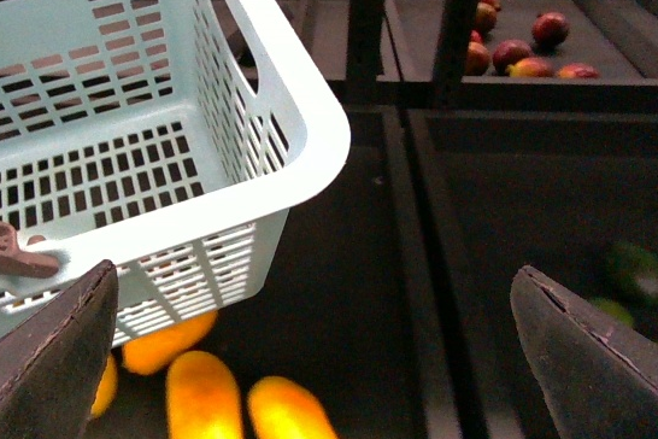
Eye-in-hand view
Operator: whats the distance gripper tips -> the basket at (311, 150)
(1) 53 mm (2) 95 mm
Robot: 2
